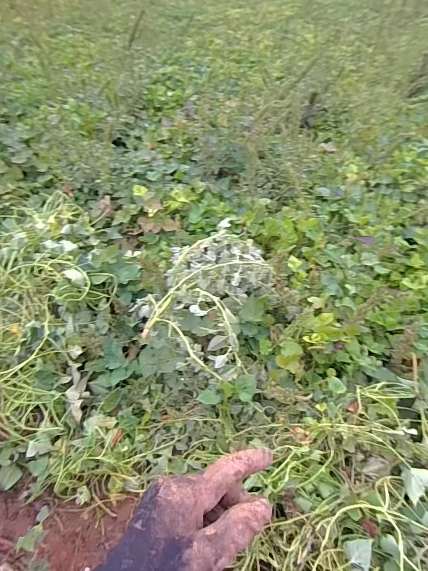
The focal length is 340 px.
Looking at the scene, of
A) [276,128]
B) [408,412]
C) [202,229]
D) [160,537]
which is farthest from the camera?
[276,128]

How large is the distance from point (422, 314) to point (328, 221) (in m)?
0.728

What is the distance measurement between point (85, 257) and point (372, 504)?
1.497 metres

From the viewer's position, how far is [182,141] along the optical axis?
2755 mm

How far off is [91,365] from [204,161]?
162.2cm

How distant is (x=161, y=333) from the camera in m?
1.325

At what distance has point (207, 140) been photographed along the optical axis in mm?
2458

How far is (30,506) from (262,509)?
137.7 centimetres

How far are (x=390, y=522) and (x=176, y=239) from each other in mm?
1501

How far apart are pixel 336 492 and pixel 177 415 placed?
0.605 metres

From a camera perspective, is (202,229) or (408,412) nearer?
(408,412)

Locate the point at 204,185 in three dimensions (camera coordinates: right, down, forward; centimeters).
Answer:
(-6.8, -66.3, 230.1)

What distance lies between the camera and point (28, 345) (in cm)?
143.0

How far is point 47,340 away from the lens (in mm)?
1454

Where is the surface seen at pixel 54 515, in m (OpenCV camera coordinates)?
(-0.561, 0.807, 1.140)

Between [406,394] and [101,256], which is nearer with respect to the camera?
[406,394]

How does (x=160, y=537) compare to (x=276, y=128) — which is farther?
(x=276, y=128)

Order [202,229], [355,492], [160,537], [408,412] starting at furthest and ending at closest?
[202,229] → [408,412] → [355,492] → [160,537]

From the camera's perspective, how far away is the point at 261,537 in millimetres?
1093

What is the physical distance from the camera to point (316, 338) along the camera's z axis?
1.333 metres

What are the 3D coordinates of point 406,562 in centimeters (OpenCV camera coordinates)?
(53.2, 76.6, 91.7)

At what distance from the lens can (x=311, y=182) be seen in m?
2.159

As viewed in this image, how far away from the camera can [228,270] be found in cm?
134.2
